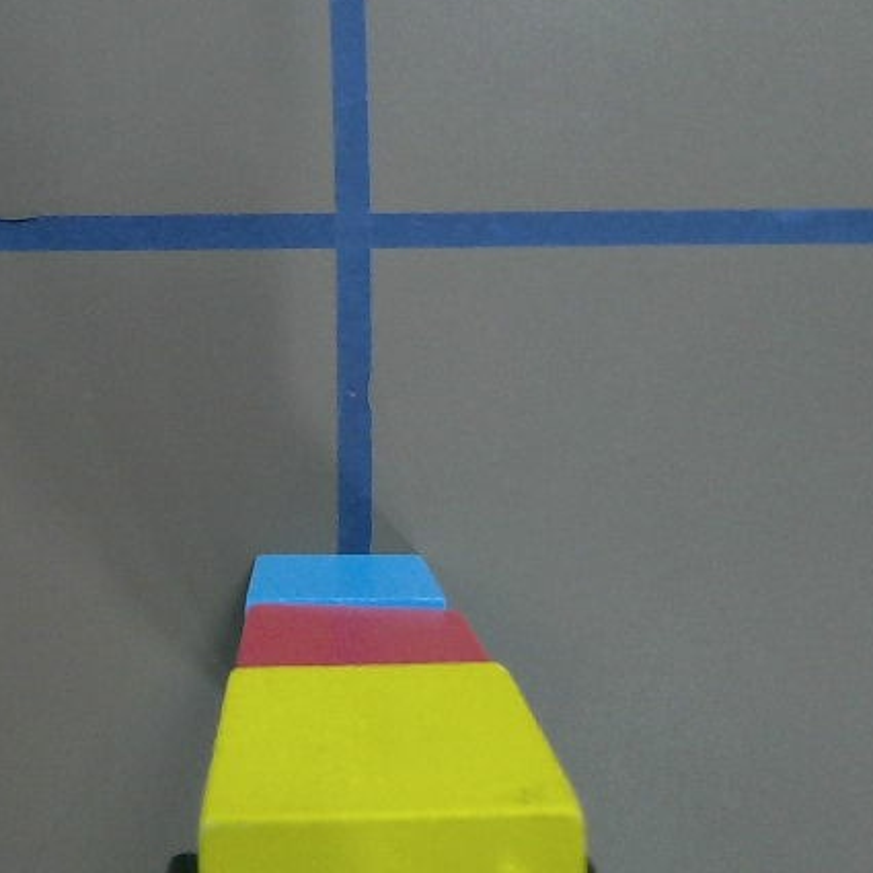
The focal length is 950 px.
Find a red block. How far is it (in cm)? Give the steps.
Position in the image: (282, 635)
Edges: (243, 635), (475, 635)
Apparent size = 475 − 243 = 232 px
Real size ≈ 5.0 cm
Distance = focal length × real size ÷ apparent size = 950 × 5.0 ÷ 232 = 20.5 cm
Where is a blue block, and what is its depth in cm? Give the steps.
Position in the image: (319, 570)
Edges: (251, 581), (436, 581)
Apparent size = 436 − 251 = 185 px
Real size ≈ 4.7 cm
Distance = focal length × real size ÷ apparent size = 950 × 4.7 ÷ 185 = 24.1 cm
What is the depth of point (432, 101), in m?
0.27
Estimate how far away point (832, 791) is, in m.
0.28
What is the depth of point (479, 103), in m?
0.27
